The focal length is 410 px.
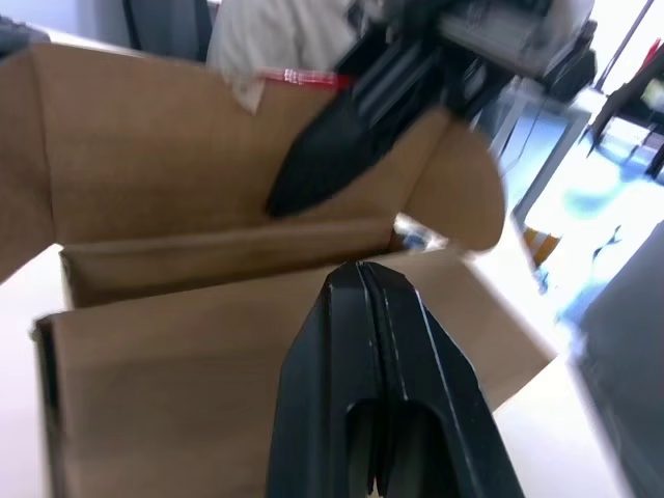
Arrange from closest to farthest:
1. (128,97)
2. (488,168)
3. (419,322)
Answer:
1. (419,322)
2. (128,97)
3. (488,168)

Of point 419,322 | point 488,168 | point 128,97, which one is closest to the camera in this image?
point 419,322

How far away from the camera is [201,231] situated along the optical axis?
16.6 cm

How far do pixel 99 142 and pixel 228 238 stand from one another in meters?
0.06

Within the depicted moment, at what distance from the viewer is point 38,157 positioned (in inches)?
5.08

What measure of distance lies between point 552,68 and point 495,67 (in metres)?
0.02

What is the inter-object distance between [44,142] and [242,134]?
0.205 ft

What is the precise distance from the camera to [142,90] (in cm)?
12.9

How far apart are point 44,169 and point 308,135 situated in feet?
0.30

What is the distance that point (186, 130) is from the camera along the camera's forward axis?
0.464 ft

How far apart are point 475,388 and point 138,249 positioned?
13.9cm

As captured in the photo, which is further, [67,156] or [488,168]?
[488,168]

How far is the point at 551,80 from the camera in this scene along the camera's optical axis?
126 millimetres

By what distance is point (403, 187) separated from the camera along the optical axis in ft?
0.75

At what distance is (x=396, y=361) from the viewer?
0.200 ft

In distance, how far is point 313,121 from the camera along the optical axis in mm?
159

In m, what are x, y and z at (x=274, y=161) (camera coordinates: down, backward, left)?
(-0.036, -0.164, 0.023)

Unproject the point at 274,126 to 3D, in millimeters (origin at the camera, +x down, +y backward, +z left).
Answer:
(-47, -153, 21)

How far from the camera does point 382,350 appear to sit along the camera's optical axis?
0.06 metres

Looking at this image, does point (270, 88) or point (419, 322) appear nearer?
point (419, 322)

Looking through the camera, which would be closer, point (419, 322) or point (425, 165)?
point (419, 322)

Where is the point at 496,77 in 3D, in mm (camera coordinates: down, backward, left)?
(-61, -141, -58)

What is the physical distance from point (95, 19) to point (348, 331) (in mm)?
1028
